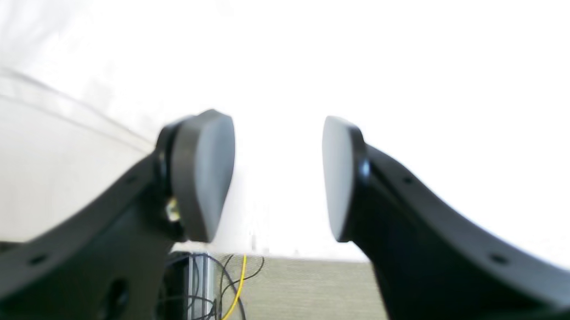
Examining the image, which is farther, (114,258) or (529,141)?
(529,141)

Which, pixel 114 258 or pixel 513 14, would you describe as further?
pixel 513 14

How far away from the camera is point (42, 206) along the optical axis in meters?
0.17

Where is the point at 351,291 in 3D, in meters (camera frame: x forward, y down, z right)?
(0.880, 0.377, 0.189)

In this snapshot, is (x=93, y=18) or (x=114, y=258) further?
(x=93, y=18)

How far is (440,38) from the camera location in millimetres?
186

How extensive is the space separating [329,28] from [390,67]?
0.143 ft

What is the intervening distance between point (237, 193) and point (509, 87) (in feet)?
0.57

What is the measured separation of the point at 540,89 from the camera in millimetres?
185

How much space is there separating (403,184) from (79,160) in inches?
7.02

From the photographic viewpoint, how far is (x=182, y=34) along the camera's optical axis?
0.18m

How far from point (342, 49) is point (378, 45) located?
22 mm

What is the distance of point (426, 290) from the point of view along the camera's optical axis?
6.6 centimetres

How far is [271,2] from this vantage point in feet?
0.61

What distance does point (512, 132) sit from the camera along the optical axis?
7.16 inches

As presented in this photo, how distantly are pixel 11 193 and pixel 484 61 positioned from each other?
292 mm

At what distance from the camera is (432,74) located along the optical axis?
0.18 meters

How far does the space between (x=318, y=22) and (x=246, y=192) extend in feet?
0.37

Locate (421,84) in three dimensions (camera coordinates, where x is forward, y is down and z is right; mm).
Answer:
(183, -46, 81)

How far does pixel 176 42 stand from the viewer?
0.18 metres

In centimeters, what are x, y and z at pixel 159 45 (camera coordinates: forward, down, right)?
(18.1, -7.1, -7.8)
